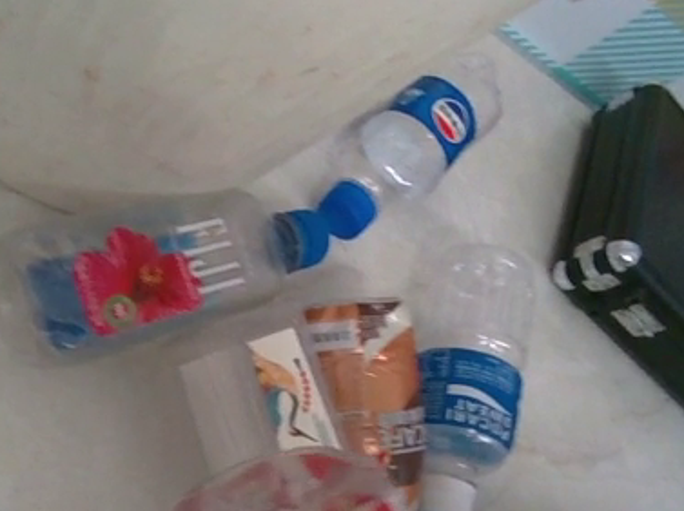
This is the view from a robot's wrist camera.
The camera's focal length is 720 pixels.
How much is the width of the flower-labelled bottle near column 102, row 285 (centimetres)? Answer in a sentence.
The width across the flower-labelled bottle near column 102, row 285 works out to 5.4 cm.
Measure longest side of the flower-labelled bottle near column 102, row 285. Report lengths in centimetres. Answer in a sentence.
The real-world length of the flower-labelled bottle near column 102, row 285 comes to approximately 15.7 cm.
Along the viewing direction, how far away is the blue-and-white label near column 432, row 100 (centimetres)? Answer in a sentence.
The range from the camera to the blue-and-white label near column 432, row 100 is 41.8 cm.
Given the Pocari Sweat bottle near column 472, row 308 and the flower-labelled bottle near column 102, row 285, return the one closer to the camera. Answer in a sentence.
Of the Pocari Sweat bottle near column 472, row 308 and the flower-labelled bottle near column 102, row 285, the shallower in depth is the flower-labelled bottle.
